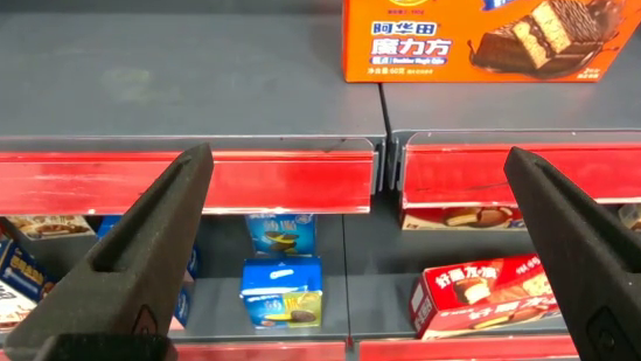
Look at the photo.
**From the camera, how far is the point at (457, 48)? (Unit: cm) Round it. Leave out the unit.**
23

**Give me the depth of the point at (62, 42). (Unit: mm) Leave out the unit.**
275

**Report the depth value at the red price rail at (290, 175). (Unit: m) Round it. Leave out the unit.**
0.22

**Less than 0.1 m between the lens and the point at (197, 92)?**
Nope

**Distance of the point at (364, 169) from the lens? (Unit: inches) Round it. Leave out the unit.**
9

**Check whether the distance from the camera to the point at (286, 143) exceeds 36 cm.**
Nope

